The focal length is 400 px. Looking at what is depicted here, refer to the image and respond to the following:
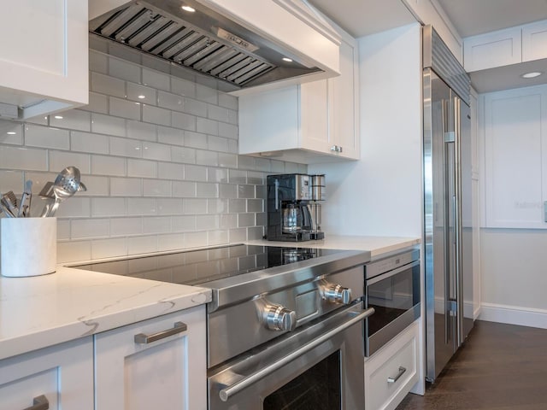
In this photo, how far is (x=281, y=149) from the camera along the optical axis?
198 centimetres

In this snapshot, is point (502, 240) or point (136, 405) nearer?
point (136, 405)

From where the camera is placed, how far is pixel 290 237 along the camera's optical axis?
2123mm

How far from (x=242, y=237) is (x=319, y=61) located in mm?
985

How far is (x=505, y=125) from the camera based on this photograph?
3.75 m

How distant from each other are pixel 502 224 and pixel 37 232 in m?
3.88

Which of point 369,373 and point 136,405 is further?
point 369,373

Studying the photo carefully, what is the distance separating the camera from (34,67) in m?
0.90

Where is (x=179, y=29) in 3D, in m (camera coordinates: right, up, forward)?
(-0.33, 0.61, 1.38)

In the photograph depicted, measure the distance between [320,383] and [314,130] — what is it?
1212 millimetres

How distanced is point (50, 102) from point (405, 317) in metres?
1.86

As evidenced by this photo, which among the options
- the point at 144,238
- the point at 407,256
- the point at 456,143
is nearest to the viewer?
the point at 144,238

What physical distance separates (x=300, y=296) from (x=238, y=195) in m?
0.93

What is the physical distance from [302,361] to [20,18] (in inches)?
46.3

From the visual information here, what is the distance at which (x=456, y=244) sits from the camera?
277cm

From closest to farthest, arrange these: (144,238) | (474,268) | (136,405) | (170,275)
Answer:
(136,405) → (170,275) → (144,238) → (474,268)

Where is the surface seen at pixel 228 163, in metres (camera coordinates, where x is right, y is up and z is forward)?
(-0.23, 0.21, 2.04)

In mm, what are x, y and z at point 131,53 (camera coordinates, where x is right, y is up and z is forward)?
(-557, 594, 1550)

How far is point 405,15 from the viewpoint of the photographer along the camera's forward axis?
225 cm

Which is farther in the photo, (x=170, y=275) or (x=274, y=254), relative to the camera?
(x=274, y=254)

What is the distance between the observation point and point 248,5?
1.29 metres

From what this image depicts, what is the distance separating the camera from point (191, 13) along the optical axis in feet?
4.09

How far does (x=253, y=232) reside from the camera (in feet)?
7.28
